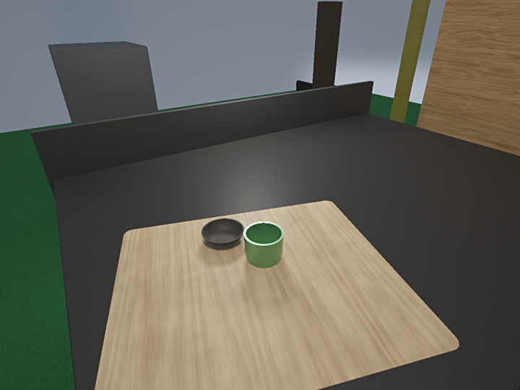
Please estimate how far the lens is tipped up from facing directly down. 61 deg.
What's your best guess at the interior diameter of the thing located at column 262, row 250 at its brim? 61 millimetres.
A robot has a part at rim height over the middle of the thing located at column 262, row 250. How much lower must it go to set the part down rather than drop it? 46 millimetres.
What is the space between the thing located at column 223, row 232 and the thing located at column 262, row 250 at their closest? 17 millimetres.
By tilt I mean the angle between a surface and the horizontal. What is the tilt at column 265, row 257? 87 deg.
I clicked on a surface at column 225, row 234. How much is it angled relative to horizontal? 2 deg.
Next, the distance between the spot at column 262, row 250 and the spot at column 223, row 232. 127 millimetres.
